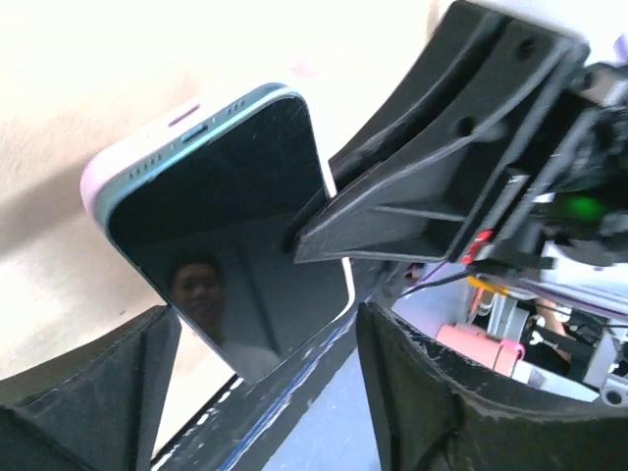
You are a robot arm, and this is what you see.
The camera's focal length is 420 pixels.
**For a 0.15 m opening, is the phone at 199,188 narrow enough?**
Yep.

**What is the distance between the camera and the phone at 199,188 in meters?**
Close to 0.12 m.

